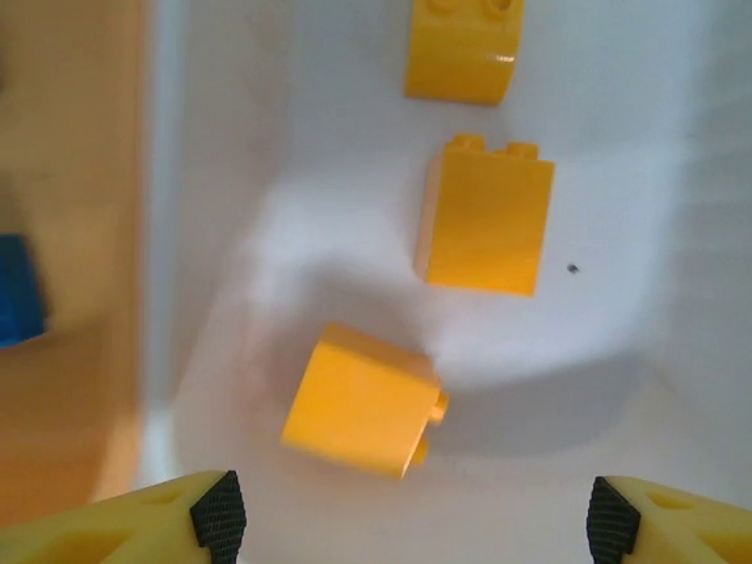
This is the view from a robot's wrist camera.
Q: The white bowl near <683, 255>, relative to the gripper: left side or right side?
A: Right, as far as I can tell.
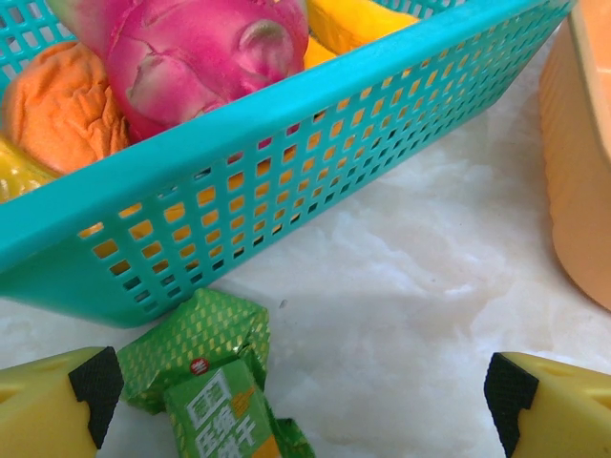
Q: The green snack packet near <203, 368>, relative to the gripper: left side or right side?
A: Left, as far as I can tell.
